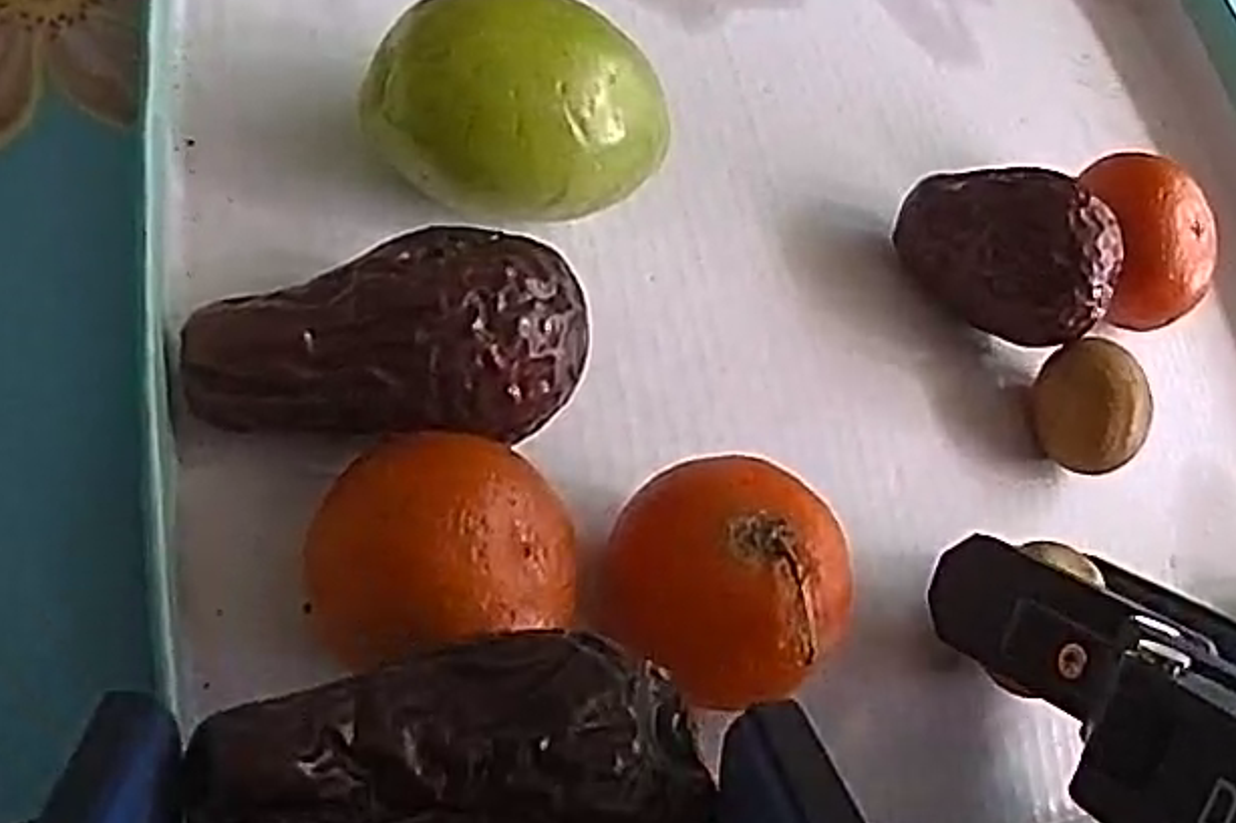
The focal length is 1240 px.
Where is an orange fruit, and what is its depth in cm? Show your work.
Pixel: (431, 538)
Opposite edges: (304, 567), (566, 514)
Apparent span = √((566 - 304)² + (567 - 514)²) = 267 px
True span ≈ 3.4 cm
Depth = focal length · true span / apparent span = 1240 · 3.4 / 267 = 15.8 cm
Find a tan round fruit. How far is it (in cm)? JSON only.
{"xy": [1092, 401], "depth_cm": 21.4}
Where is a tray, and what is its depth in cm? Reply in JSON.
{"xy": [856, 11], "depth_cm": 27.5}
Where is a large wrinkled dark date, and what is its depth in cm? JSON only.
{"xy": [510, 809], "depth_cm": 11.3}
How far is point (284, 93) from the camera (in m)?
0.21
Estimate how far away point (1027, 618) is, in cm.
17.3
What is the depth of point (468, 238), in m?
0.17
